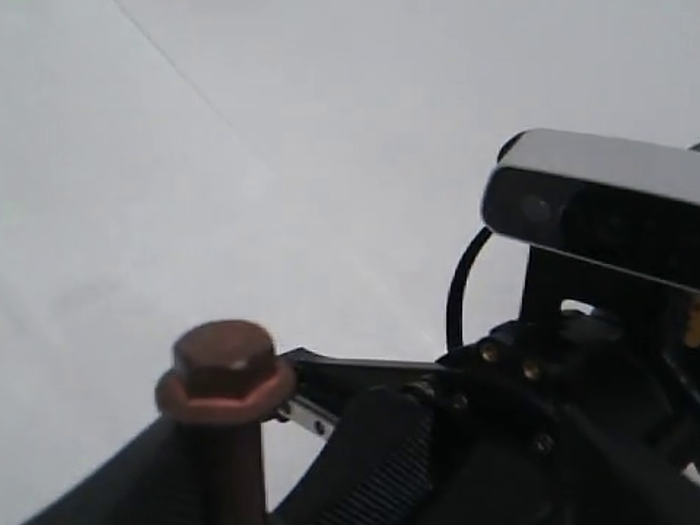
Work out whether the point at (535, 38) or the point at (236, 94) is the more distant one.
(A) the point at (236, 94)
(B) the point at (535, 38)
A
Which of the point at (306, 334) or the point at (257, 498) is the shorter distance from the camera?
(A) the point at (257, 498)
(B) the point at (306, 334)
A
Say the depth of the point at (206, 304).
(A) 1.115 metres
(B) 2.431 metres
(C) 5.299 metres
(D) 0.512 metres
D
